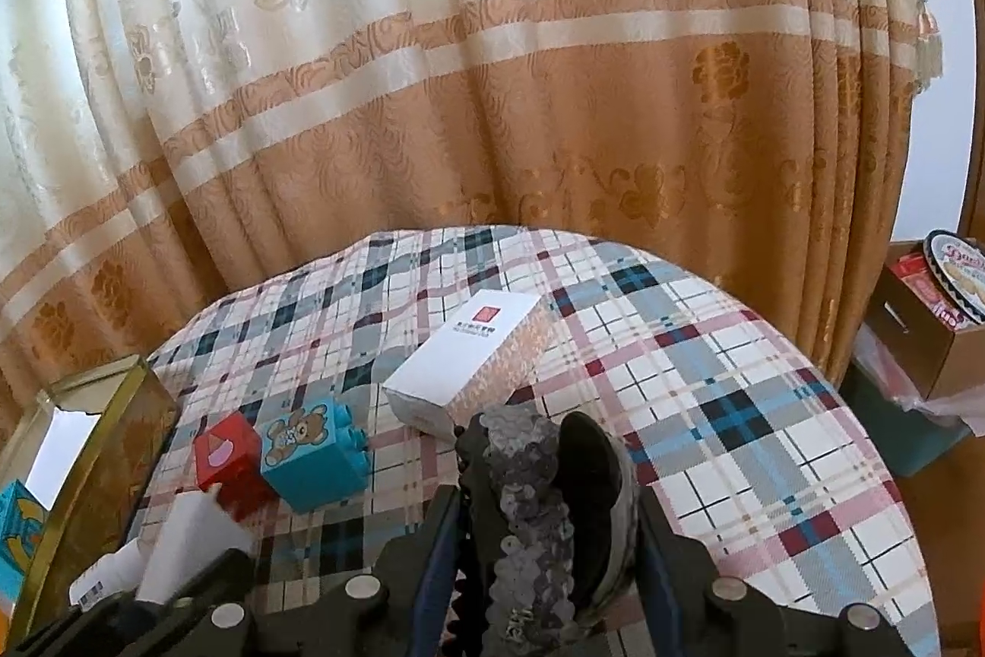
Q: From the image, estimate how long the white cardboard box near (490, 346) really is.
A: Probably 84 millimeters.
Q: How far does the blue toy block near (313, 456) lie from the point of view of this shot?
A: That's 170 millimeters.
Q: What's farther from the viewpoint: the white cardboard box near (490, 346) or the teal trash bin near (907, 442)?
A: Probably the teal trash bin.
